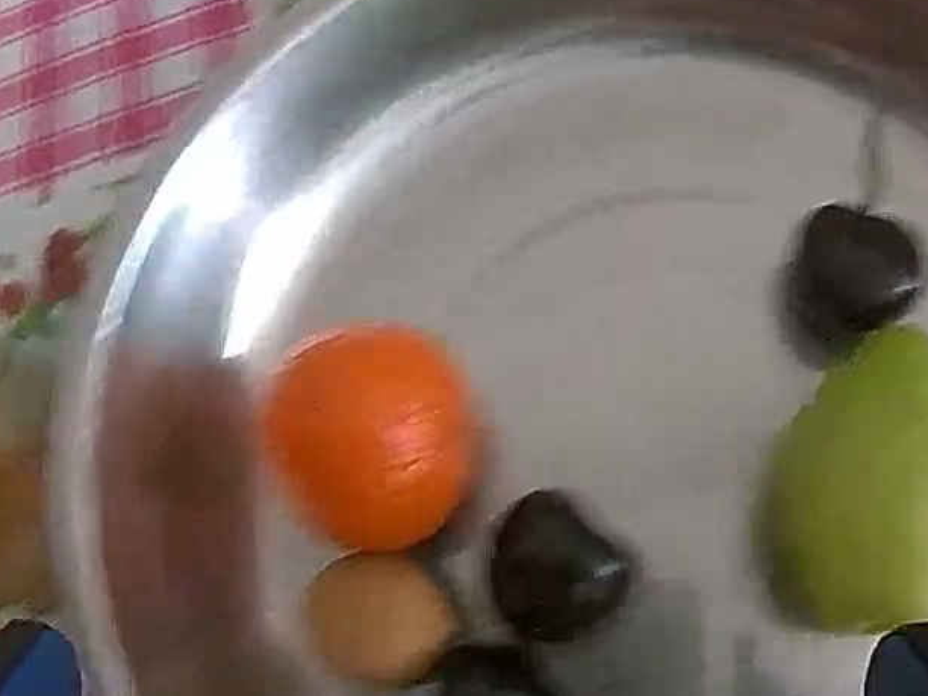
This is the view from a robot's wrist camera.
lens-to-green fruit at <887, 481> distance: 13.9 cm
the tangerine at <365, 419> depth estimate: 15.1 cm
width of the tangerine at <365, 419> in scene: 3.4 cm
